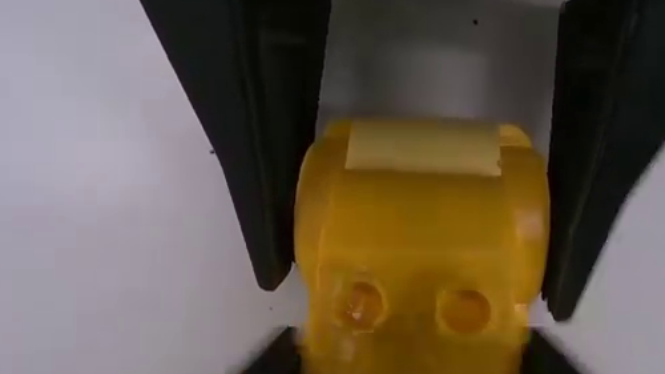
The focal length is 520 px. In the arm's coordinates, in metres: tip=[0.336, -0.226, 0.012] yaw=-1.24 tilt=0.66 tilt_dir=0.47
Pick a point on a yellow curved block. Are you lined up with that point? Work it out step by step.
Yellow curved block: at (419, 241)
Going straight down, the gripper lands at: (408, 356)
Gap right in the picture ≈ 0.003 m
Gap up in the picture ≈ 0.020 m
Picture right, in the arm's axes = (cos(yaw), sin(yaw)) = (cos(-1.24), sin(-1.24)) = (0.325, -0.946)
Picture up, in the arm's axes = (-sin(yaw), cos(yaw)) = (0.946, 0.325)
Move = gap right × picture right + gap up × picture up = 0.003 × (0.325, -0.946) + 0.020 × (0.946, 0.325) = (0.020, 0.004) m
Target = tip + move = (0.336, -0.226) + (0.020, 0.004) = (0.356, -0.222) m
Length of the move = √(0.020² + 0.004²) = 0.02040 m
Lined up (within 0.02 m)? 0.02040 ≥ 0.02, so no
